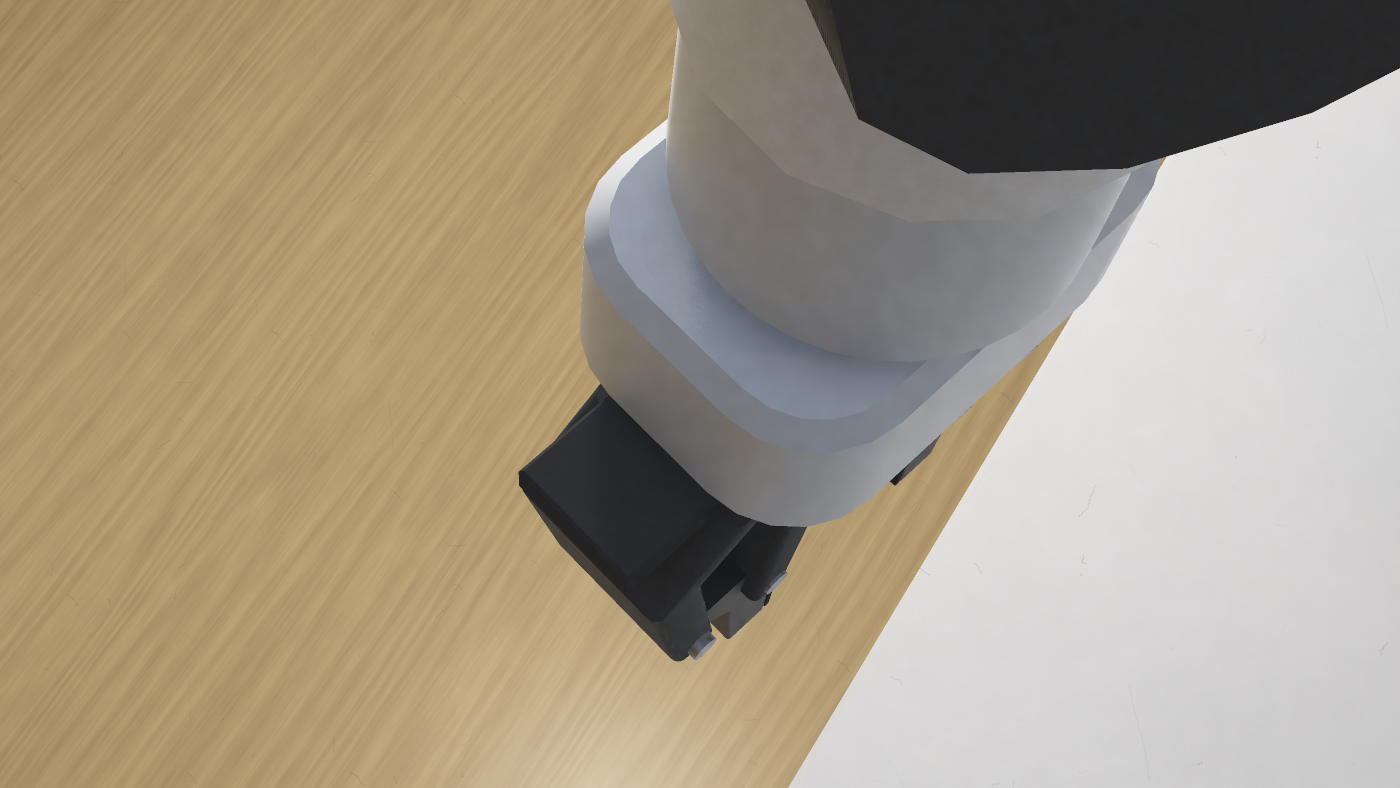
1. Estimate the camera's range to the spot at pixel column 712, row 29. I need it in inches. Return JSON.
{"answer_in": 7.9}
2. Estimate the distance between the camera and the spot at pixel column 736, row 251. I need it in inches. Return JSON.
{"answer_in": 9.3}
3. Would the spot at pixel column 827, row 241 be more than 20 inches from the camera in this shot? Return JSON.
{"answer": false}
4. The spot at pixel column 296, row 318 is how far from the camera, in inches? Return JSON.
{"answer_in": 53.9}
